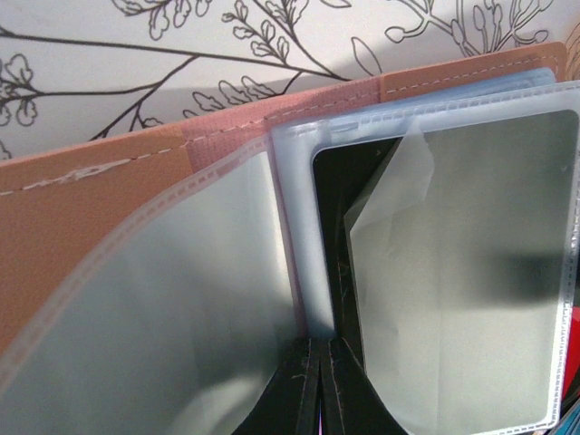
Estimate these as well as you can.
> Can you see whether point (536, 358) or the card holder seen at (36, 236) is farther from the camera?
point (536, 358)
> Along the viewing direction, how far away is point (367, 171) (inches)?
3.0 in
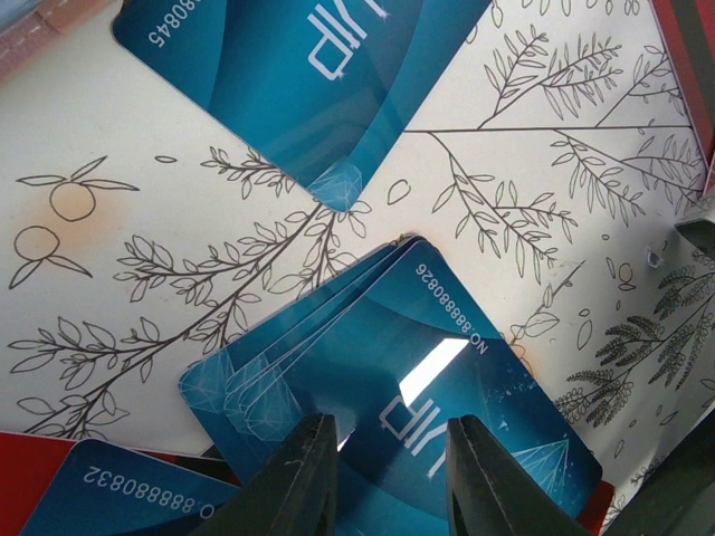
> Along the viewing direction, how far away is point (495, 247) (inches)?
4.7 in
